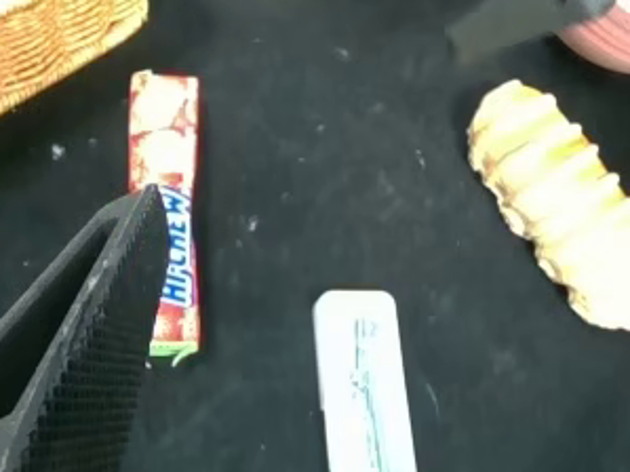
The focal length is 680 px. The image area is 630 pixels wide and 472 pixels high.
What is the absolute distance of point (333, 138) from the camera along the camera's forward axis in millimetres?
346

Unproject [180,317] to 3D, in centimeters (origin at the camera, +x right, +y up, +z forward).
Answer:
(-5.2, -3.2, 27.2)

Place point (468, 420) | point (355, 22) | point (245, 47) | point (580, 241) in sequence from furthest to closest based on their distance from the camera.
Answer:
point (355, 22) → point (245, 47) → point (580, 241) → point (468, 420)

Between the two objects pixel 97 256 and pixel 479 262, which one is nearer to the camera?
pixel 97 256

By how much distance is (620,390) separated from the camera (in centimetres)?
33.2

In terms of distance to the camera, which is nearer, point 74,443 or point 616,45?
point 74,443

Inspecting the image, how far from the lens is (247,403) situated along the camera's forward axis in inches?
11.12

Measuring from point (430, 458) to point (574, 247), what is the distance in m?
0.124

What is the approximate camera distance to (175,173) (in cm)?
29.4

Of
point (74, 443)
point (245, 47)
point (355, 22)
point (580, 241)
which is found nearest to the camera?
point (74, 443)

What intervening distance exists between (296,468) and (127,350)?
192 mm

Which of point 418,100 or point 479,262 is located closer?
point 479,262

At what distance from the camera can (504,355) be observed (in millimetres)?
322

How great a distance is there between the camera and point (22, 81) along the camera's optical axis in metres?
0.299

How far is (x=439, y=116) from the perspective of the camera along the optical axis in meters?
0.370

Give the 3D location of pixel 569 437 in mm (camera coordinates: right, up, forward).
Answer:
(121, -95, 314)

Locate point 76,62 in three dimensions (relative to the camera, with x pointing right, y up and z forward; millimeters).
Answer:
(-108, 80, 317)

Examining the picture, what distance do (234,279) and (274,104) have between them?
0.096 meters

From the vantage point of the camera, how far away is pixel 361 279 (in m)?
0.319

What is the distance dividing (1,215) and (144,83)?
8.3 centimetres

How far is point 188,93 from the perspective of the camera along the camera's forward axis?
1.024ft

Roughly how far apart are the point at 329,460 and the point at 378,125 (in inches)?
6.77
